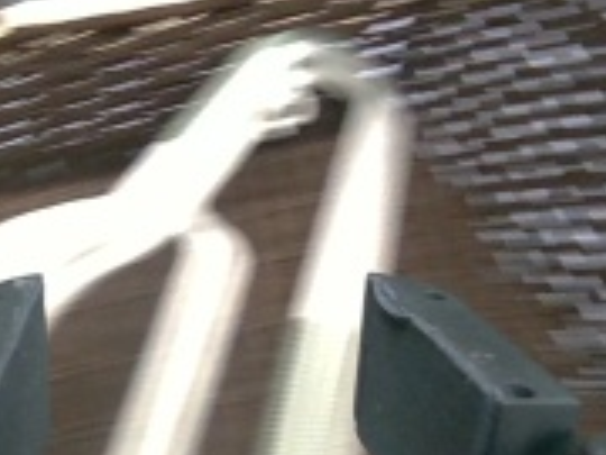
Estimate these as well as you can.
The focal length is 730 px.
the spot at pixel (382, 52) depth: 336mm
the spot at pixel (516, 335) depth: 283mm
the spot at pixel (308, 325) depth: 274mm
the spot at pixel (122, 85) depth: 296mm
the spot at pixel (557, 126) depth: 267mm
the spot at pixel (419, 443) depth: 88mm
